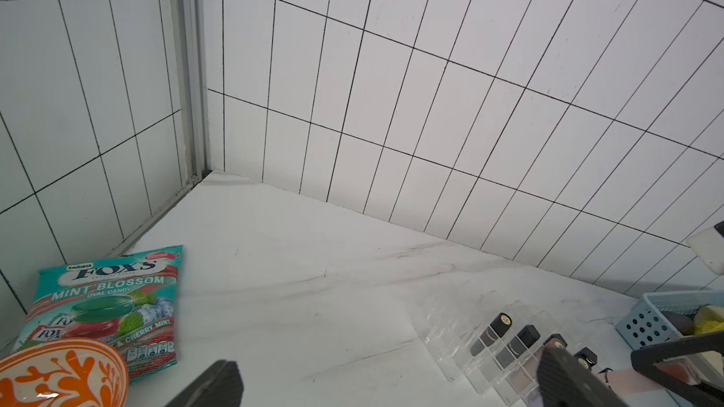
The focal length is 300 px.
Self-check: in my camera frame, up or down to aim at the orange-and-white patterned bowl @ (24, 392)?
Go down.
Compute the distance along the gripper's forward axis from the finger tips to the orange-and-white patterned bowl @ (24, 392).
9.2 centimeters from the fingertips.
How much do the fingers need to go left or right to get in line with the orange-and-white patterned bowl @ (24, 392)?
28.9 centimeters to the left, roughly.
